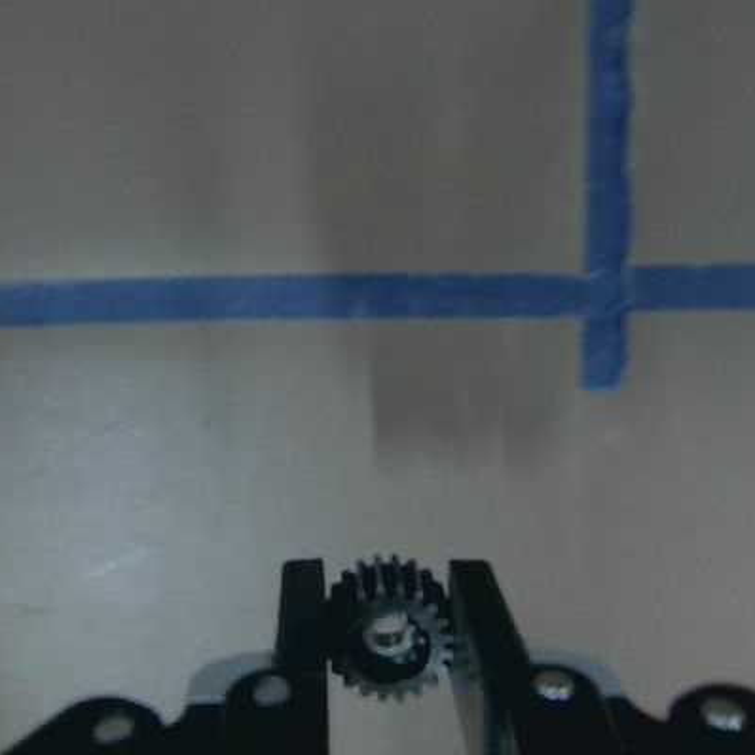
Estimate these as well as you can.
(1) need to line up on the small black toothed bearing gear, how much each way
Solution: Right: 0.1 centimeters; down: 0.0 centimeters
